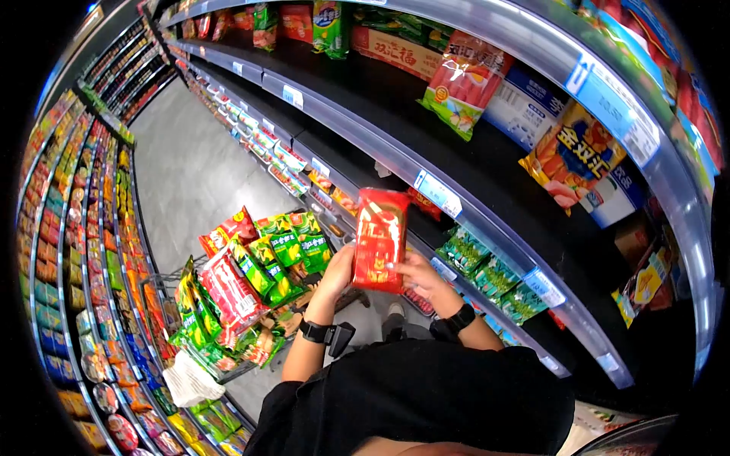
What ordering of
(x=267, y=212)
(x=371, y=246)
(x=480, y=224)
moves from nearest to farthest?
(x=480, y=224) → (x=371, y=246) → (x=267, y=212)

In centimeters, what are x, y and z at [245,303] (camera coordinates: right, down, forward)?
(-29.2, 17.4, 46.0)

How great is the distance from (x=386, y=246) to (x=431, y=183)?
17.1 centimetres

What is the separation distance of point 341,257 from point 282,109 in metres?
0.60

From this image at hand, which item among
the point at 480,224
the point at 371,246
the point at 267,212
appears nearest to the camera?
the point at 480,224

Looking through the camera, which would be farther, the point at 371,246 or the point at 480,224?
the point at 371,246

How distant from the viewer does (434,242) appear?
2.024ft

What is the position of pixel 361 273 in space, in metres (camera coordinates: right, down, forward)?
(-0.023, 0.089, 0.446)

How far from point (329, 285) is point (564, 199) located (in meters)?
0.43

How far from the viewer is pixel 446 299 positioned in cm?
41.4

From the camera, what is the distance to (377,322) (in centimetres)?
137.3

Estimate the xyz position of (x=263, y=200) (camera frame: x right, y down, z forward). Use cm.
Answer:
(-82.4, -20.4, 160.9)

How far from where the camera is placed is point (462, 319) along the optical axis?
15.87 inches

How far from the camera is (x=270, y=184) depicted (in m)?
1.63

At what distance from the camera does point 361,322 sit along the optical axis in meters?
1.34

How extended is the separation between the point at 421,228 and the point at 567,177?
41.6 centimetres

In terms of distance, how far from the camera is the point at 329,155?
67.2 cm

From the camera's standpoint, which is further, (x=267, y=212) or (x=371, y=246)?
(x=267, y=212)

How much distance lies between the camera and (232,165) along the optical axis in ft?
5.88

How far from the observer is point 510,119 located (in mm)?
327

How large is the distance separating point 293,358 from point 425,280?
284 millimetres

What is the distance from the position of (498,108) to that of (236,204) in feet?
6.03

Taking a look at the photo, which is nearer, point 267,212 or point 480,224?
point 480,224
